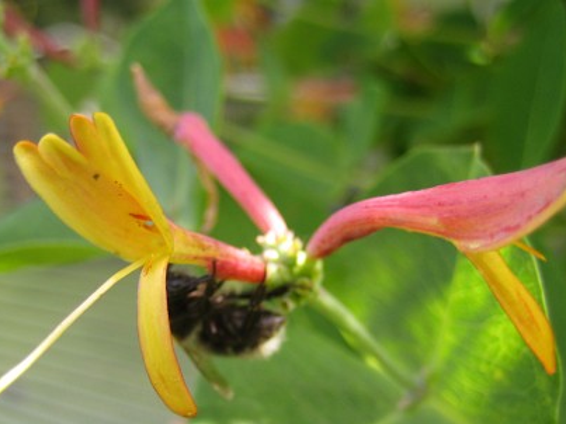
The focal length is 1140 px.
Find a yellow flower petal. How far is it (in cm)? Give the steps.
Position in the image: (160, 340)
Endpoints: (146, 264), (174, 412)
Apparent size = √((174 − 146)² + (412 − 264)²) = 151 px
True size ≈ 1.2 cm
Distance from the camera = focal length × true size ÷ apparent size = 1140 × 1.2 ÷ 151 = 9.1 cm
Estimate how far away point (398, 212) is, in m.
0.097
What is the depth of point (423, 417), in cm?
12.4
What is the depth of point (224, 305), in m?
0.112
